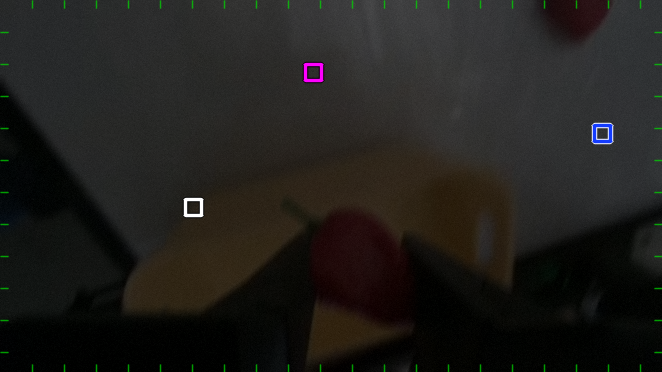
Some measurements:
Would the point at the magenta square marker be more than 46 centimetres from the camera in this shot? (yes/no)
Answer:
no
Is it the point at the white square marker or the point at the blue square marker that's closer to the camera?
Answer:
point at the white square marker
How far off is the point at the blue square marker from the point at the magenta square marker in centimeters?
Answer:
23.6
